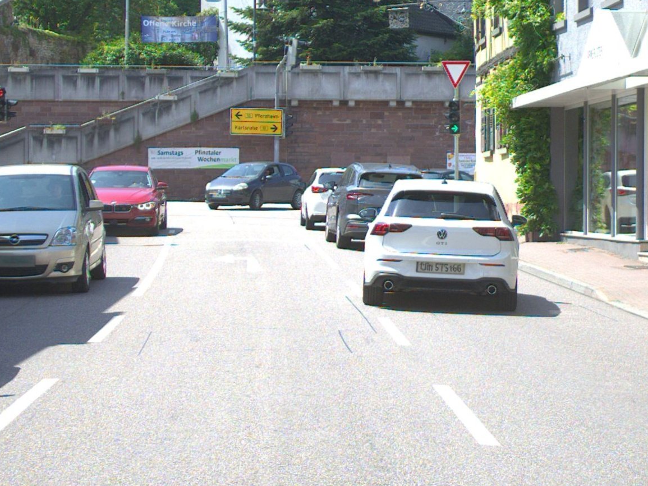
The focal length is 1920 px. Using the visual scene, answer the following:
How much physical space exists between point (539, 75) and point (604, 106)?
7.93 ft

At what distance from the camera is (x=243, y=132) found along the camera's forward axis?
2926 inches

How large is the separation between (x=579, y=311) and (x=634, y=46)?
745 cm

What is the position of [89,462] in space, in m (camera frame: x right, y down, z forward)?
(-1.23, 1.14, 10.14)

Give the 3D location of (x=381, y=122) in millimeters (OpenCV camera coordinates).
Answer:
(2232, -4652, 74801)

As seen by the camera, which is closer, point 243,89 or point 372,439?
point 372,439

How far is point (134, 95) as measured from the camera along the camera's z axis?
7685 centimetres

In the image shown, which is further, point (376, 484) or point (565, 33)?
point (565, 33)

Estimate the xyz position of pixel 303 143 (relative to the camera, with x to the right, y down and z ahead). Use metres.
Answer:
(-0.78, -3.83, 74.58)

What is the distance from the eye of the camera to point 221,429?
1133 centimetres

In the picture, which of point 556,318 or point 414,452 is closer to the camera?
point 414,452

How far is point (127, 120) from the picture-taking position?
74087 mm

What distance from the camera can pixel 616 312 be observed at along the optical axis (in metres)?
21.8

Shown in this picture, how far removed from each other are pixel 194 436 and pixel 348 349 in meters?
5.26

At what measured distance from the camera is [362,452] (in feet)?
34.3

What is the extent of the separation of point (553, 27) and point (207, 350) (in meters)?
21.8

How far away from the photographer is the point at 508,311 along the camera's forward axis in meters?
21.1

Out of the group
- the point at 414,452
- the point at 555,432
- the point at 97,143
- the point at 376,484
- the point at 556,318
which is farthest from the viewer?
the point at 97,143

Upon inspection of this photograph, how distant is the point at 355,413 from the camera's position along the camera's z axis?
12.1 metres

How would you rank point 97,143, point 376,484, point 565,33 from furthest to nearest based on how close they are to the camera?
point 97,143 → point 565,33 → point 376,484

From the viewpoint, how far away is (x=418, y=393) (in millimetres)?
13343

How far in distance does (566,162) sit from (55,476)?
2800 cm

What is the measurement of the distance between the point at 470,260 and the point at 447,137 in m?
54.4
